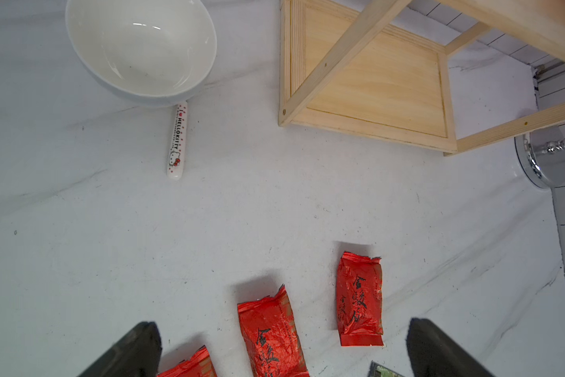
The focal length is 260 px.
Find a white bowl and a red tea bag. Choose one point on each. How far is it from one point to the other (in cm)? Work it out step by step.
White bowl: at (141, 30), depth ≈ 27.5 cm
Red tea bag: at (267, 320), depth ≈ 26.5 cm
Gap in the image plane ≈ 30.5 cm
Depth gap = 27.5 - 26.5 = 1.0 cm
Total distance = sqrt(gap in the image plane^2 + depth gap^2) = sqrt(30.5^2 + 1.0^2) = 30.5 cm
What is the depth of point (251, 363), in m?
0.270
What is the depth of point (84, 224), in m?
0.243
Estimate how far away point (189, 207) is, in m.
0.279
